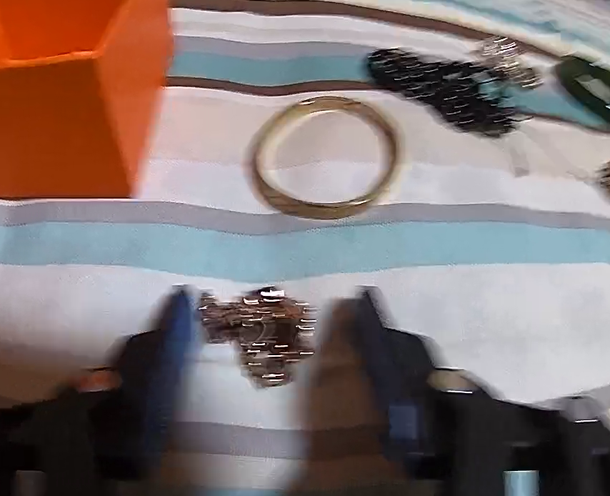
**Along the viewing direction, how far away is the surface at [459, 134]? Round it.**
18 cm

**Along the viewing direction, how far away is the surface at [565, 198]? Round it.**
17 cm

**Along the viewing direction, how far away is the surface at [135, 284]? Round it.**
13 cm

